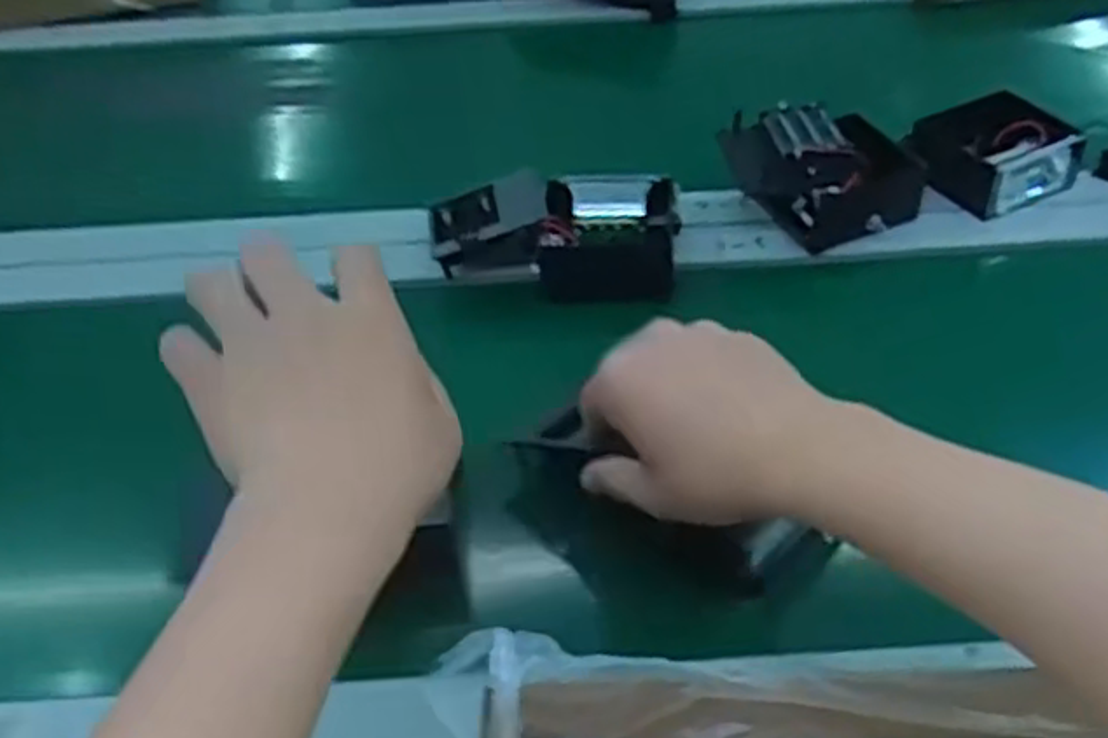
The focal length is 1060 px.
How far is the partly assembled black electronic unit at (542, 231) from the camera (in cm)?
69.2
